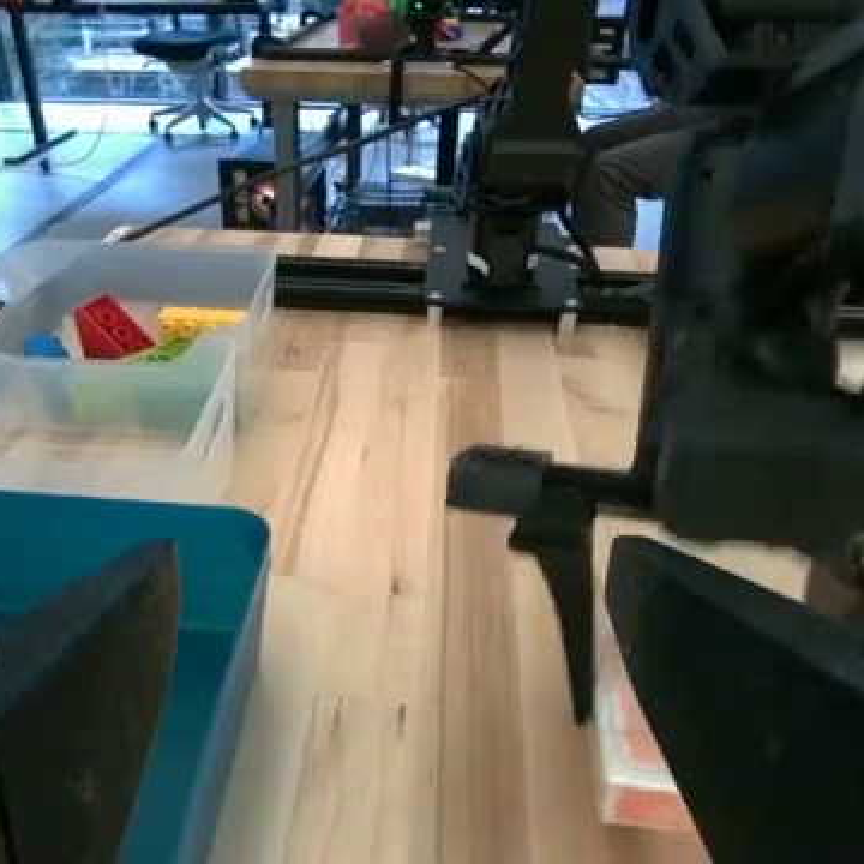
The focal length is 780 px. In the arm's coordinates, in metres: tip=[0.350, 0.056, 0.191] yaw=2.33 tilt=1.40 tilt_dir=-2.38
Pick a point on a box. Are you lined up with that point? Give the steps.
Box: at (116, 430)
Going straight down, the gripper lands: below the picture
Offset right in the picture ≈ -0.156 m
Offset up in the picture ≈ 0.345 m
Picture right, in the arm's axes = (cos(yaw), sin(yaw)) = (cos(2.33), sin(2.33)) = (-0.688, 0.725)
Picture up, in the arm's axes = (-sin(yaw), cos(yaw)) = (-0.725, -0.688)
Move = offset right * picture right + offset up * picture up = -0.156 * (-0.688, 0.725) + 0.345 * (-0.725, -0.688) = (-0.143, -0.350) m
Goal = tip + move = (0.350, 0.056) + (-0.143, -0.350) = (0.207, -0.294) m
Length of the move = sqrt((-0.143)^2 + (-0.350)^2) = 0.378 m
Lined up (within 0.02 m)? 0.378 >= 0.02, so no
